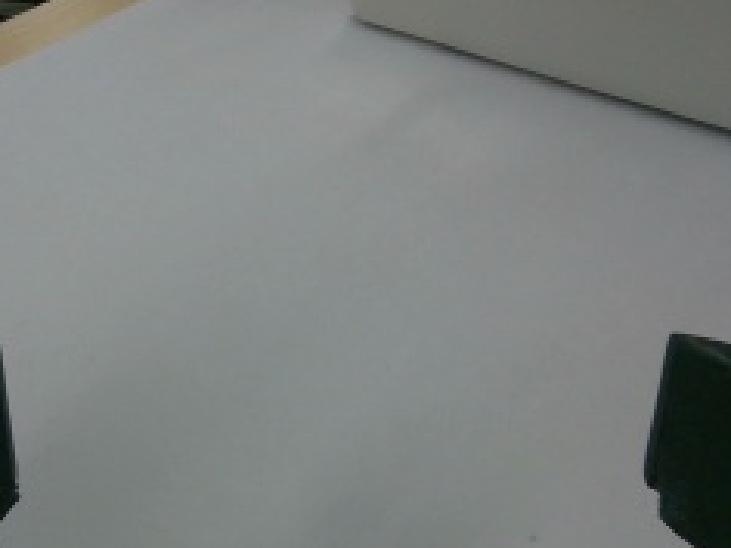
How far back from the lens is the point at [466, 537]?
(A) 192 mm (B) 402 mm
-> (A) 192 mm
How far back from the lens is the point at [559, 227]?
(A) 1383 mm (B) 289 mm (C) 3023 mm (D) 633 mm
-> (B) 289 mm
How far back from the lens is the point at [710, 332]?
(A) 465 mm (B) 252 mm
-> (B) 252 mm
